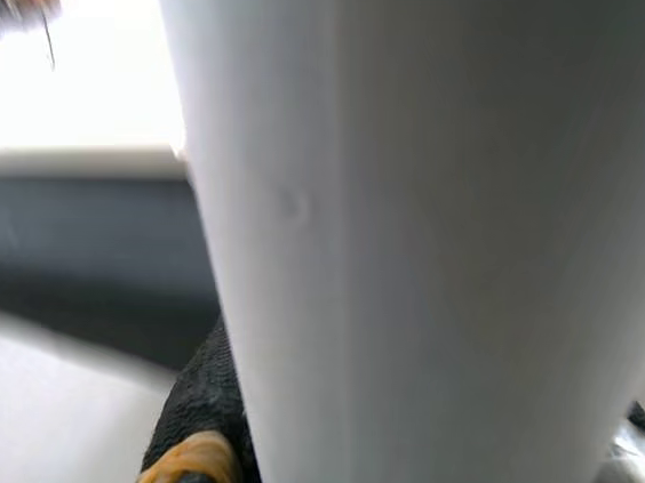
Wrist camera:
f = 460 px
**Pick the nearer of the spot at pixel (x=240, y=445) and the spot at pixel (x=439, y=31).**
The spot at pixel (x=439, y=31).

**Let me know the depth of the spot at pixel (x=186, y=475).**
0.061 metres.

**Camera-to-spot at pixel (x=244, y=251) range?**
0.053 metres.

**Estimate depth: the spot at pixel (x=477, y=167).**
0.040 metres.

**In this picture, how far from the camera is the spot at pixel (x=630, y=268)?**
0.046 metres.

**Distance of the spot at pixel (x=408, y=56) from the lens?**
0.038 metres.

